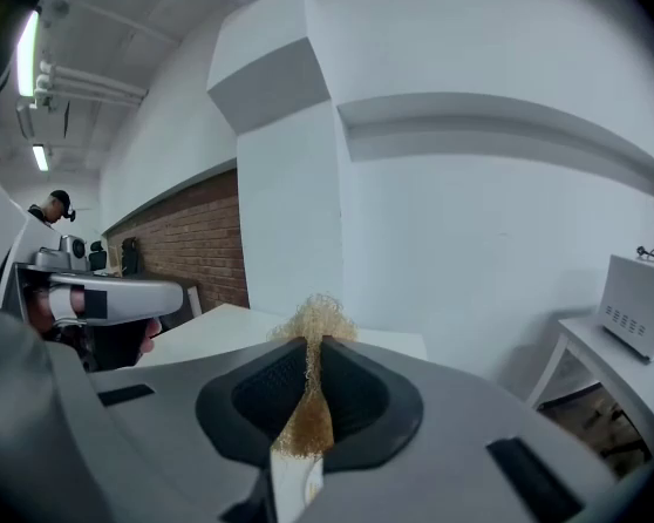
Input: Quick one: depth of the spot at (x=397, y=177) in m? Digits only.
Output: 0.536
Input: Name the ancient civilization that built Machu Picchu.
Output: The Inca
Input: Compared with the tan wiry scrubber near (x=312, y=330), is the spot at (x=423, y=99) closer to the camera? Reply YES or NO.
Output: NO
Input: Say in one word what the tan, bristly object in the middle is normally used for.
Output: Cleaning
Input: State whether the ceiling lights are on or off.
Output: They are on.
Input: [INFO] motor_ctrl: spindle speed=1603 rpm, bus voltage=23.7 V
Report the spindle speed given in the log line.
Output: 1603 rpm
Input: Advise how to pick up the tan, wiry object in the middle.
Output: Hold it by the smooth white end so the fine bristles don't get bent.
